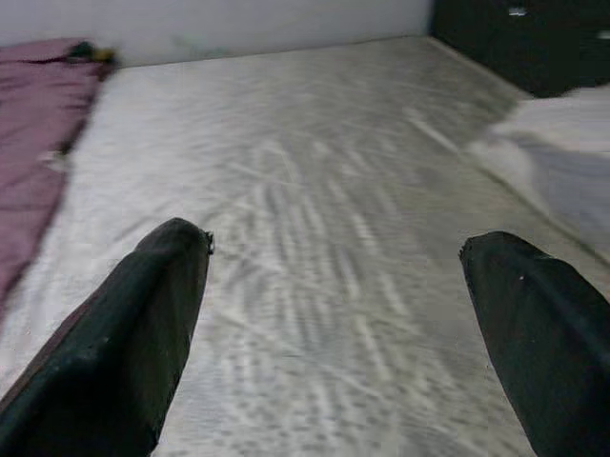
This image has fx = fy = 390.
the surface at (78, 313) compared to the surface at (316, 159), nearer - the surface at (78, 313)
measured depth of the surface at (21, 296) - 559mm
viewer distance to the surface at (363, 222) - 651mm
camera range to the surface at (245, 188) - 732mm
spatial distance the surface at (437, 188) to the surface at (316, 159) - 243mm
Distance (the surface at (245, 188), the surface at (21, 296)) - 380mm
